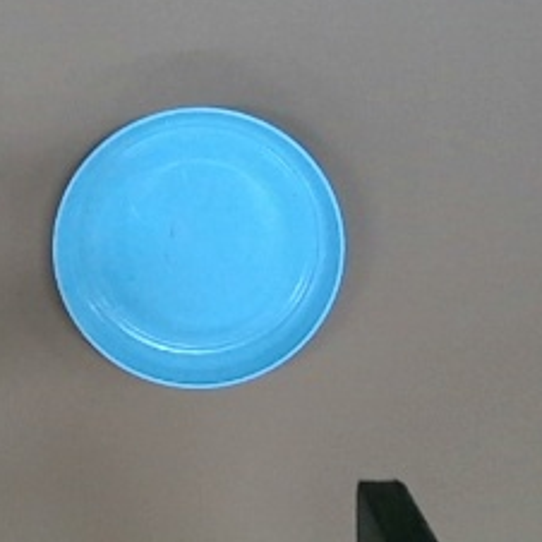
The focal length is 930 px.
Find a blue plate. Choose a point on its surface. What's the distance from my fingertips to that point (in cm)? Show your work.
Where the fingertips would meet: at (83, 499), depth ≈ 16.4 cm
Blue plate: at (200, 243), depth ≈ 65.4 cm
Ahead = object depth - fingertip depth = 65.4 - 16.4 = 49.0 cm
Right of the fingertips ≈ 5.0 cm
Down from the fingertips ≈ -0.3 cm
Distance = sqrt(ahead^2 + right^2 + down^2) = sqrt(49.0^2 + 5.0^2 + (-0.3)^2) = 49.3 cm
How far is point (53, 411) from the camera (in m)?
0.682
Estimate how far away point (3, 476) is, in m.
0.692
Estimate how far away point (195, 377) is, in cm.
65.2
